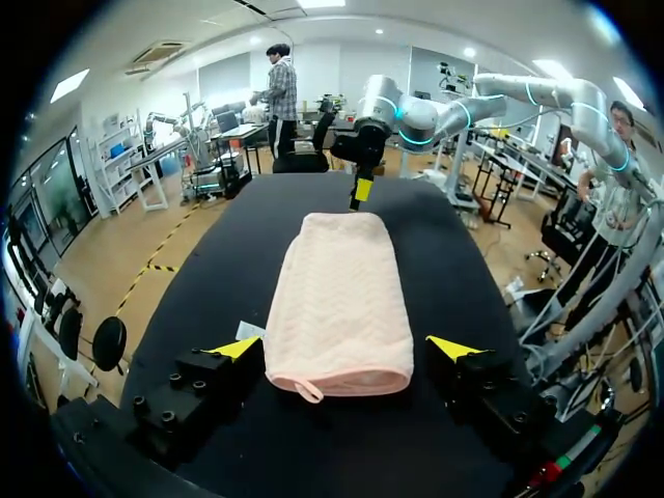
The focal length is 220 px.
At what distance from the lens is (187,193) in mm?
2090

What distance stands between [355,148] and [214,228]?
38.5 cm

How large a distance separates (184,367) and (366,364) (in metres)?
0.199

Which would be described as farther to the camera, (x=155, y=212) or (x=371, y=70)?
(x=371, y=70)

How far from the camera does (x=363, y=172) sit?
0.403 meters

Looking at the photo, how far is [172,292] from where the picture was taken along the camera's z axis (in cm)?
33.1

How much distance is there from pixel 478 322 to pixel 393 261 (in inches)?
7.38

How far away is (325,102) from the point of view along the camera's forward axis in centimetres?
258.9

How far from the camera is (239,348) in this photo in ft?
0.301

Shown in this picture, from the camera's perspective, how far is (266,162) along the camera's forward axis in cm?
284.3

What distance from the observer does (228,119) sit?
172.0cm

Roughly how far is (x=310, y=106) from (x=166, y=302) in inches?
150.75

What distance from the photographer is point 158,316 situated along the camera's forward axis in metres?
0.287

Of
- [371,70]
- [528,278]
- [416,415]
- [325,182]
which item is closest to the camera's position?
[416,415]

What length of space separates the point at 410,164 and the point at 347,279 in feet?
9.916

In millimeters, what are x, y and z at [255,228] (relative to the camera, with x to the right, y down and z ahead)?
(-198, -66, 486)

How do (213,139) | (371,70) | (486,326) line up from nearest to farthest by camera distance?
1. (486,326)
2. (213,139)
3. (371,70)

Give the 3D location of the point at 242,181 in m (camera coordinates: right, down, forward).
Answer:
(-1.128, -0.873, 2.241)

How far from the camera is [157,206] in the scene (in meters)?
1.996

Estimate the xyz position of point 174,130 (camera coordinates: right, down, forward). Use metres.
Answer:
(-1.731, -1.326, 1.510)

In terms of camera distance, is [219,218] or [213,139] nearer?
[219,218]

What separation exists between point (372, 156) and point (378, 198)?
20.2 cm

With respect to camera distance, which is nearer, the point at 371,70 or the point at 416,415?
the point at 416,415
